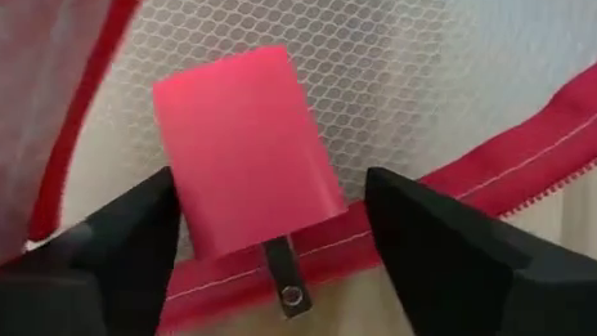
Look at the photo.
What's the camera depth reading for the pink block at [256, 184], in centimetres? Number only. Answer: 8.7
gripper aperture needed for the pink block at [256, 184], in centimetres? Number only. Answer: 3.2
